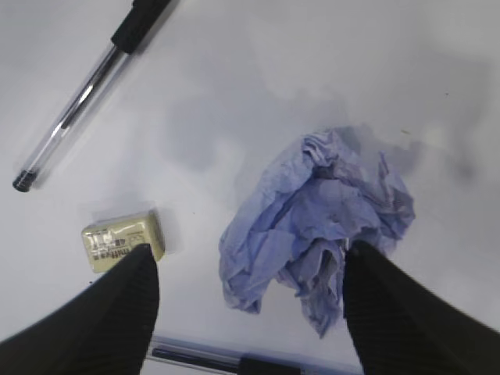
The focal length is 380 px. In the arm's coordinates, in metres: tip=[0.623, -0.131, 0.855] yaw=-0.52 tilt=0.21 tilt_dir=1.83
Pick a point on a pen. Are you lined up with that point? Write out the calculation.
Pen: at (144, 13)
Spot straight below the gripper: (250, 245)
Gap right in the image ≈ -0.050 m
Gap up in the image ≈ 0.077 m
Image right, in the arm's axes = (cos(yaw), sin(yaw)) = (cos(-0.52), sin(-0.52)) = (0.868, -0.497)
Image up, in the arm's axes = (-sin(yaw), cos(yaw)) = (0.497, 0.868)
Move = gap right * image right + gap up * image up = -0.050 * (0.868, -0.497) + 0.077 * (0.497, 0.868) = (-0.005, 0.092) m
Target = tip + move = (0.623, -0.131) + (-0.005, 0.092) = (0.618, -0.039) m
Length of the move = sqrt((-0.005)^2 + 0.092^2) = 0.092 m
Lined up (within 0.02 m)? 0.092 >= 0.02, so no
